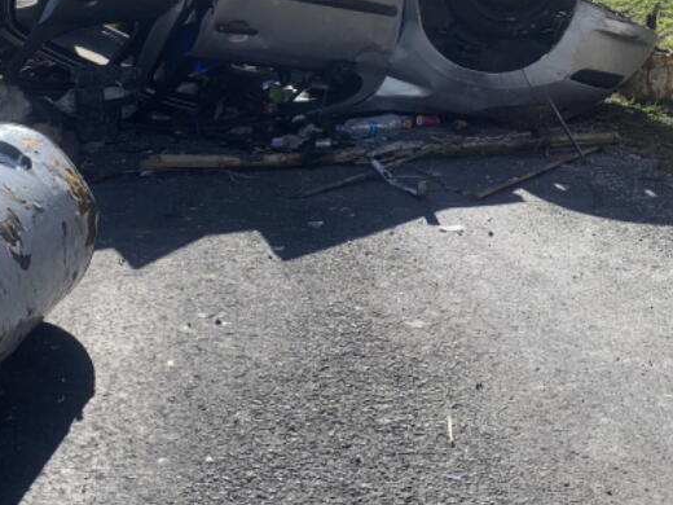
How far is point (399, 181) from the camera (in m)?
6.904
